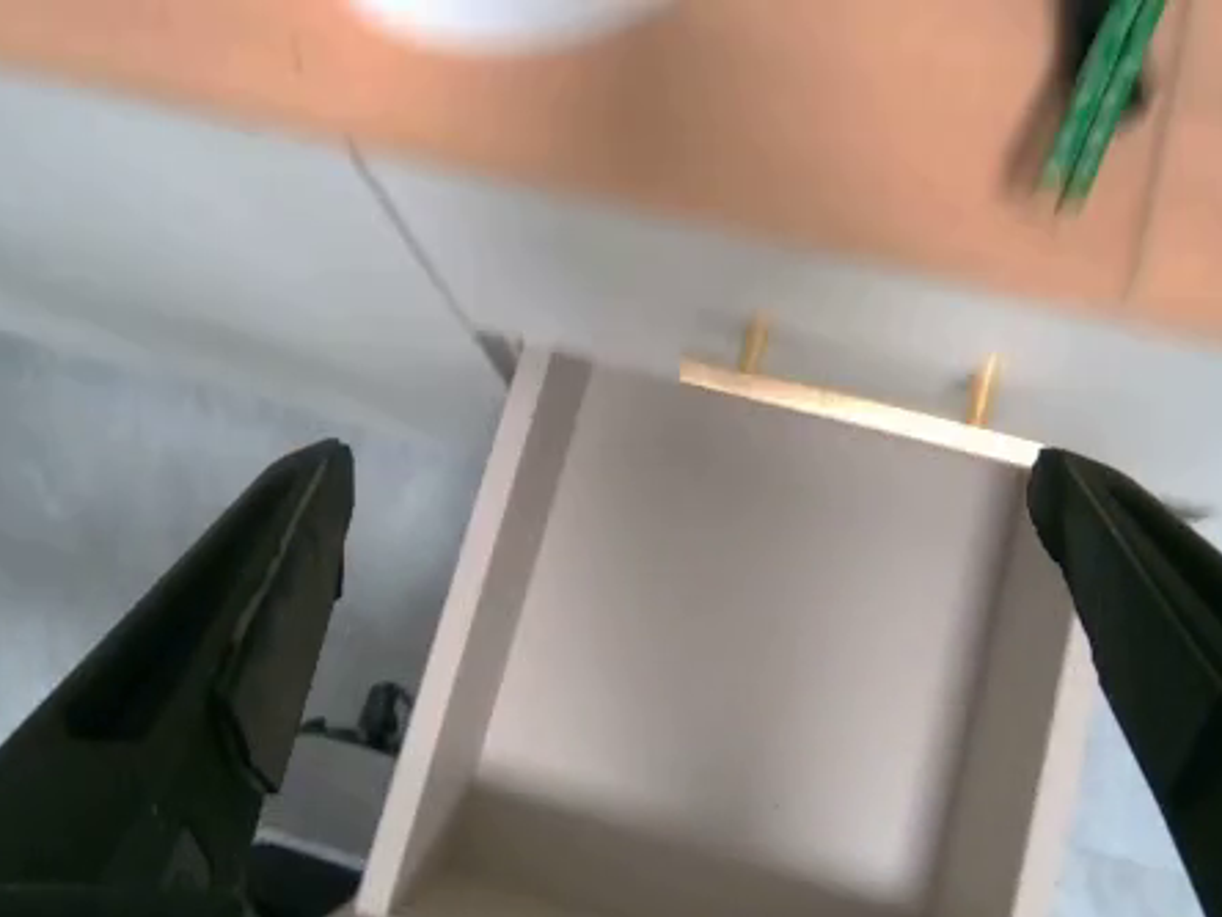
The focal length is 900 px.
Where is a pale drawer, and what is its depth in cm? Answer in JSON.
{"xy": [741, 753], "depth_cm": 63.3}
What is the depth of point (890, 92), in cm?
28.8
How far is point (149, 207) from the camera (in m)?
0.46
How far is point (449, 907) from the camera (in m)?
0.55
